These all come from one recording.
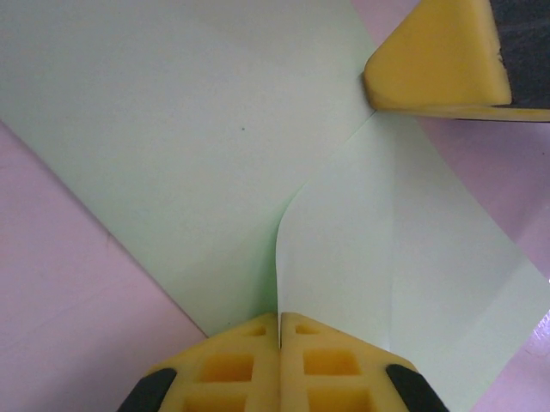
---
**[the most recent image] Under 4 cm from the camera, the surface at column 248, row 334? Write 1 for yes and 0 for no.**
0

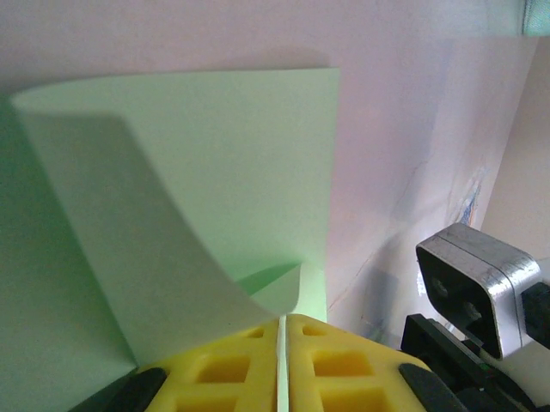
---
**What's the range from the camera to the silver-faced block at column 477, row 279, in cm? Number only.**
12.0

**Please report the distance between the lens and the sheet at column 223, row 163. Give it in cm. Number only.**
6.6

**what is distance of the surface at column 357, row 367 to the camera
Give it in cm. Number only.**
7.0

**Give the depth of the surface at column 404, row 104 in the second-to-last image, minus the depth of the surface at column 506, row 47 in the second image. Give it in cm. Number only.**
-17.8

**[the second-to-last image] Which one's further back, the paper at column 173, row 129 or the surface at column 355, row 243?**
surface at column 355, row 243

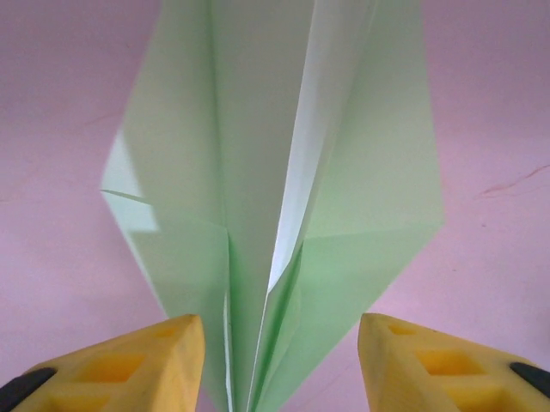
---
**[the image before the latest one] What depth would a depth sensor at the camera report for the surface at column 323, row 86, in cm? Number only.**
8.7

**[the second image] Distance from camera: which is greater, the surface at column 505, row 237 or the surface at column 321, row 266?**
surface at column 505, row 237

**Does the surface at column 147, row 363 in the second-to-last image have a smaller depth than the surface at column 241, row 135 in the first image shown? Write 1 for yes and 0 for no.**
1

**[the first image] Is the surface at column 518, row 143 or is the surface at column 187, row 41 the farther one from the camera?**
surface at column 518, row 143

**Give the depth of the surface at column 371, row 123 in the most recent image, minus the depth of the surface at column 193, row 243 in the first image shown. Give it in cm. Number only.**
5.6

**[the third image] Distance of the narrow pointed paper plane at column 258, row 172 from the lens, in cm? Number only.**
13.5

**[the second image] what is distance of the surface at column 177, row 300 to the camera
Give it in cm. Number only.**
6.3

